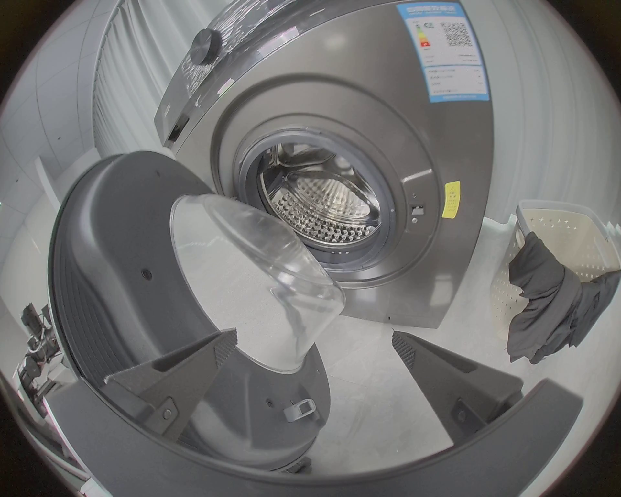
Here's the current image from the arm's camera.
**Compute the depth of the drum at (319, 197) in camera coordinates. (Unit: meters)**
0.607 m.

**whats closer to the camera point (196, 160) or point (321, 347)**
Point (196, 160).

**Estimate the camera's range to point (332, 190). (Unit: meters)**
0.575 m.

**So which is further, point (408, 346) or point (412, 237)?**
Point (412, 237).

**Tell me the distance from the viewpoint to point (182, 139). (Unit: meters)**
0.273 m.

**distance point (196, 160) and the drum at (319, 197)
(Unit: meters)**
0.417 m.

